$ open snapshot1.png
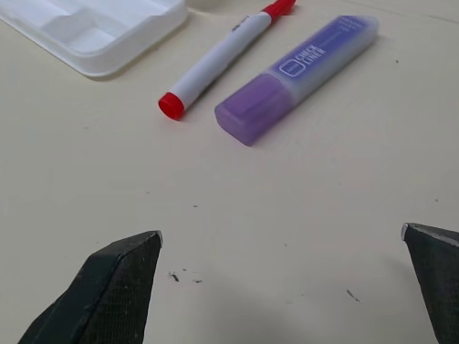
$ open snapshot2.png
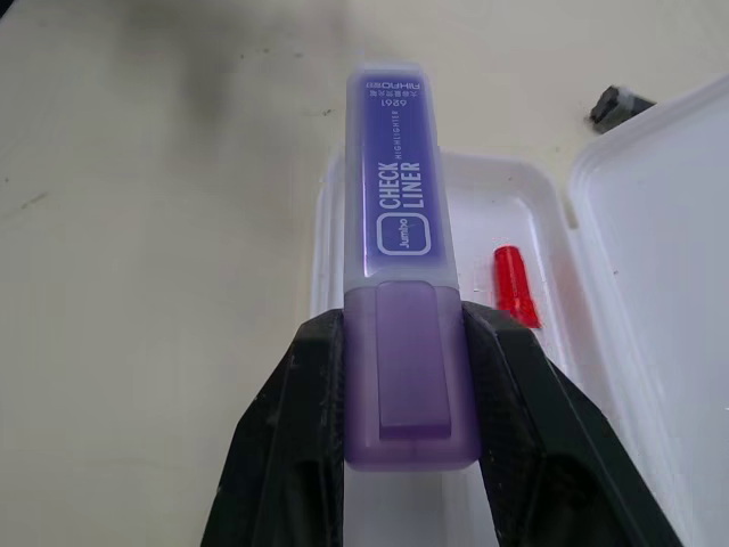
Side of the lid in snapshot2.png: right.
